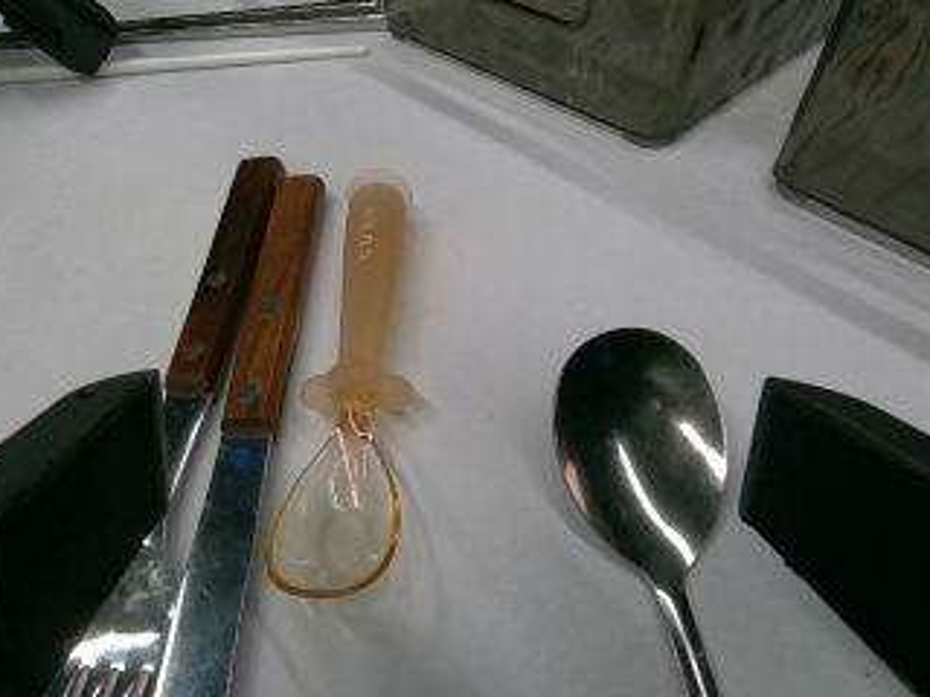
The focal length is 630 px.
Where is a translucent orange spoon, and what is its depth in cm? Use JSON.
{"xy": [335, 530], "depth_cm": 13.6}
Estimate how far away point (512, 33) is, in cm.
22.7
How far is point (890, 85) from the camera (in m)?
0.150
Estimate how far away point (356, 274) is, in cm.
17.2
